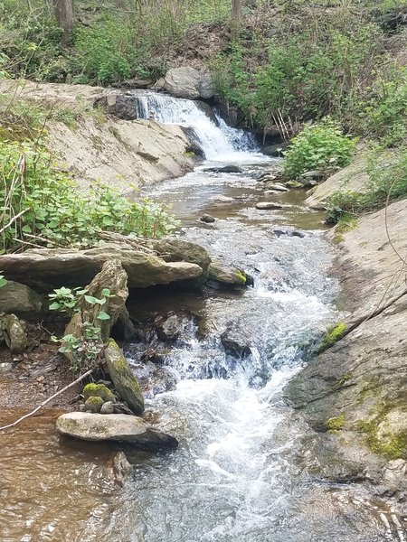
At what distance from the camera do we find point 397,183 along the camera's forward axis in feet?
26.3

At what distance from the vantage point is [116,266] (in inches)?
193

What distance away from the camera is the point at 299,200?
1083 cm

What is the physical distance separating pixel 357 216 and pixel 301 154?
3.96m

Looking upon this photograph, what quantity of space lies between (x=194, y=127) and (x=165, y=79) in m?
2.84

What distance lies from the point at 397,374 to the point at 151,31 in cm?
1857

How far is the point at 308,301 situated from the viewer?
20.8 ft

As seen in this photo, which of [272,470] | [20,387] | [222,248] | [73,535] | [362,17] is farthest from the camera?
[362,17]

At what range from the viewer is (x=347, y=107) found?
46.5 ft

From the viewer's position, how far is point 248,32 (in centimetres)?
1964

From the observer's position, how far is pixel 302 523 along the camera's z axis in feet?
10.7

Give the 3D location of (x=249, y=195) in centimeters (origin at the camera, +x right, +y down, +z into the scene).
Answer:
(95, -156, 1138)

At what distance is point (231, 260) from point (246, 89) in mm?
11466

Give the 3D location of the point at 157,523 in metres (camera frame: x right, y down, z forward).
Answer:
(-0.27, 1.52, 3.30)

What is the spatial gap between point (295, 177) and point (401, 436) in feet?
30.4

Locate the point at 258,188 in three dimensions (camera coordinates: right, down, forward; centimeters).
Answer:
(120, -181, 1203)

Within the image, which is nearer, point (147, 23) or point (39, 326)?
point (39, 326)

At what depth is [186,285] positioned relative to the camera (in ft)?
20.8

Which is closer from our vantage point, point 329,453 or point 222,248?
point 329,453

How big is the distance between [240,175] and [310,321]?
8201 mm

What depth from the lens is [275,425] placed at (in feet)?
14.2

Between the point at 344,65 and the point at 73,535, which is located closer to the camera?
the point at 73,535

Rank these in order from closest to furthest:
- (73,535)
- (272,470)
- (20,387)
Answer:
(73,535) → (272,470) → (20,387)
